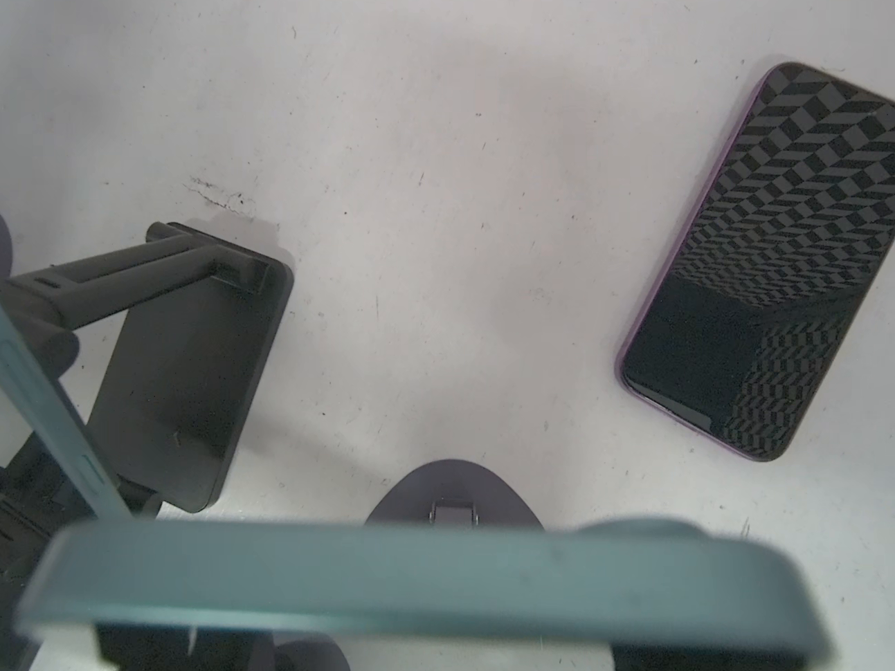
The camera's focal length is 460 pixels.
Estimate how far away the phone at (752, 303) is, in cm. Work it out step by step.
Real span ≈ 15.1 cm
Endpoints: (690, 426), (862, 89)
Span in the image = sqrt((862 - 690)^2 + (426 - 89)^2) = 378 px
Distance from the camera = focal length * real span / span in the image = 460 * 15.1 / 378 = 18.4 cm
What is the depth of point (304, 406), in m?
0.216
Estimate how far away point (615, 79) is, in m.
0.214
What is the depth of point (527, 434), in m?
0.203
